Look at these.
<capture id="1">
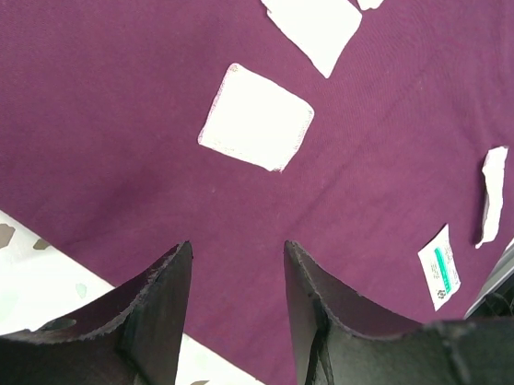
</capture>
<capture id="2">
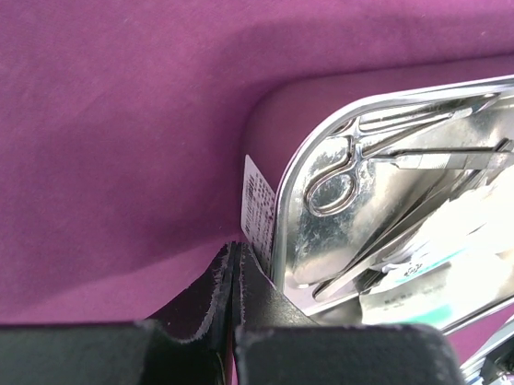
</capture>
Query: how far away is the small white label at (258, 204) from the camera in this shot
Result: Roughly 124mm
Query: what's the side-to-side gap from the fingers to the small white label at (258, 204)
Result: Right by 8mm
